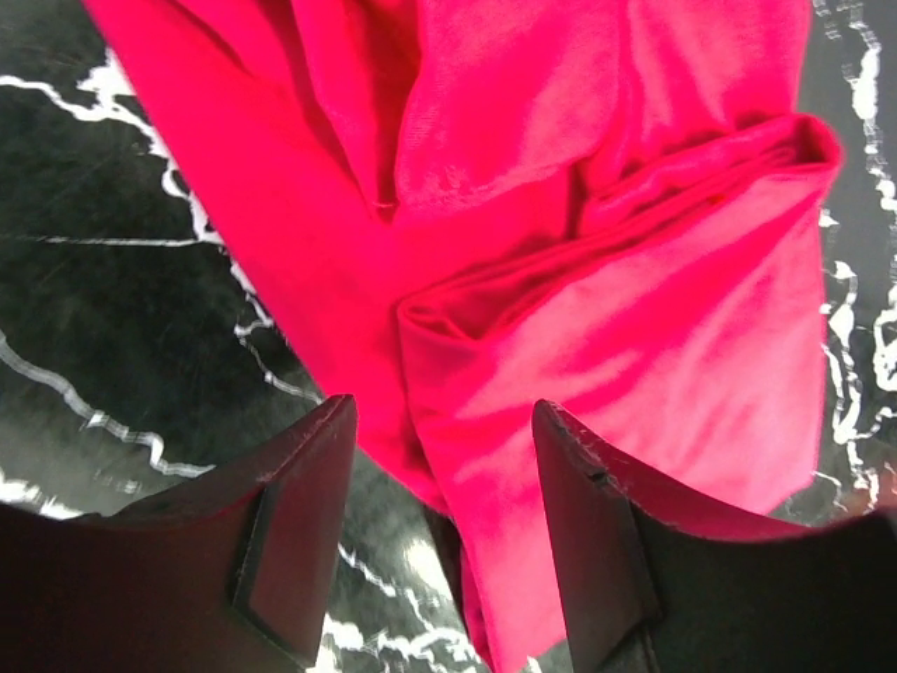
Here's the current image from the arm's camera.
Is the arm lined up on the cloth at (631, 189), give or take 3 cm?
Nope
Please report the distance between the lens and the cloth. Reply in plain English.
Depth: 16.6 cm.
